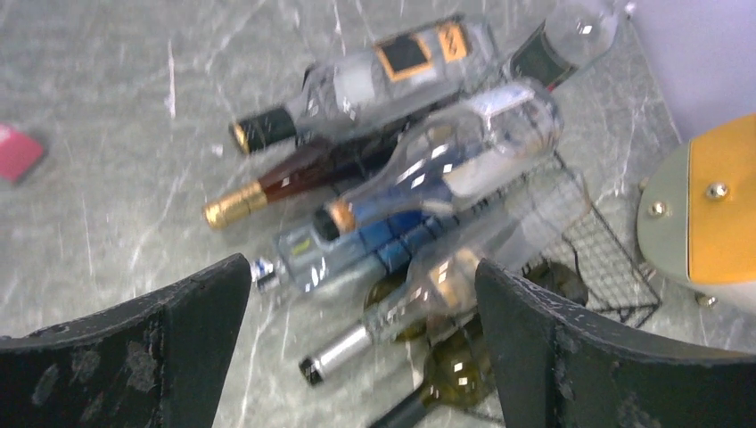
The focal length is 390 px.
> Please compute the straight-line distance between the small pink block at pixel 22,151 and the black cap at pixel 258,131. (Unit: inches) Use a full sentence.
The 3D distance between the small pink block at pixel 22,151 and the black cap at pixel 258,131 comes to 10.3 in.
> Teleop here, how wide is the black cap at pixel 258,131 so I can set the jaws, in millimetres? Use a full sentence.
For the black cap at pixel 258,131, the width is 25 mm.
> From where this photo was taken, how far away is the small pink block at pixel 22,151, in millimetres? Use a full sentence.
The distance between the lens and the small pink block at pixel 22,151 is 367 mm.
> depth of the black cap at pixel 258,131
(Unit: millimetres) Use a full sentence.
The distance between the lens and the black cap at pixel 258,131 is 296 mm.
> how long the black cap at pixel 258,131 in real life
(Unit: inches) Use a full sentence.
The actual length of the black cap at pixel 258,131 is close to 1.8 in.
